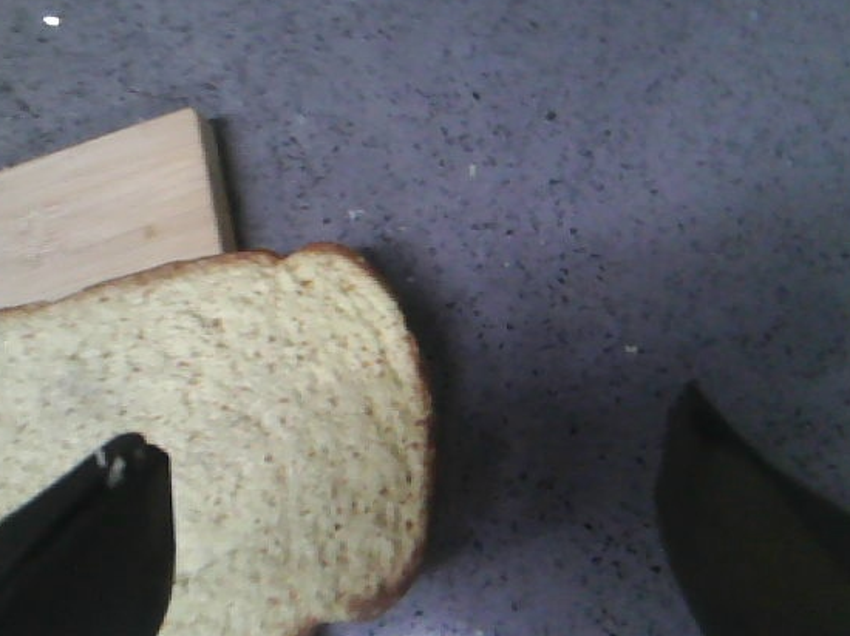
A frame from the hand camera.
Prompt: Determine how far the end effector tips are from the bread @ <198, 414>.
Response: 11.6 cm

